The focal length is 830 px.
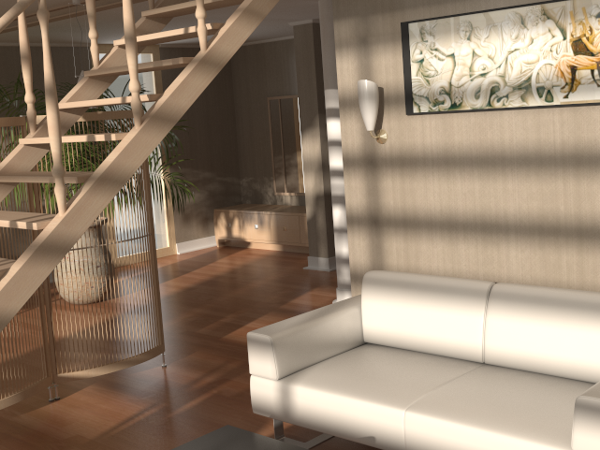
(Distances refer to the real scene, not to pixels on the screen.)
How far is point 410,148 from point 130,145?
1.53 metres

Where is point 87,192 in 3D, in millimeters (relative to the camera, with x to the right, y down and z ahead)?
(-903, -141, 3552)

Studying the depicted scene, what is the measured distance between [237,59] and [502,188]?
649cm

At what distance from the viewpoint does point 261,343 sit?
3.79 meters

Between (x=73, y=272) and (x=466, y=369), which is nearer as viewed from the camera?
(x=466, y=369)

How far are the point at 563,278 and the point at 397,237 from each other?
981 mm

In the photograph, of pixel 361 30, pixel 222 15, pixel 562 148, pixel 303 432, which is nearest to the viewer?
pixel 562 148

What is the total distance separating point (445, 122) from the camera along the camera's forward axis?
4.24 meters

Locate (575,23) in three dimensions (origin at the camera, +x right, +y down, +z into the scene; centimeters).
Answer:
(124, -91, 367)

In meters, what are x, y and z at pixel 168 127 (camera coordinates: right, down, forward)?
(-0.61, -0.45, 3.85)

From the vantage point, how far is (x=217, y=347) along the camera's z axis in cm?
571

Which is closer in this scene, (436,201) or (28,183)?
(436,201)

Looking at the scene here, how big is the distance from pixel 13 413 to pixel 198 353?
129 cm

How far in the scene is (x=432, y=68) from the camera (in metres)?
4.22

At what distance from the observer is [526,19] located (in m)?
3.83

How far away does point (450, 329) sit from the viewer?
3814 millimetres

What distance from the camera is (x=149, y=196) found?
5.21 m

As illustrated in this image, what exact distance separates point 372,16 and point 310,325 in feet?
5.65

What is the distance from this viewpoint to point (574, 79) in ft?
12.2

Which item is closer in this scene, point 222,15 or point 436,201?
point 436,201

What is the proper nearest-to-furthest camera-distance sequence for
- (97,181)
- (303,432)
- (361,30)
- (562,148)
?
1. (97,181)
2. (562,148)
3. (303,432)
4. (361,30)

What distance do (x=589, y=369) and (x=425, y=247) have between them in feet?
4.21

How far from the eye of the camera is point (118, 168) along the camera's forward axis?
366 centimetres
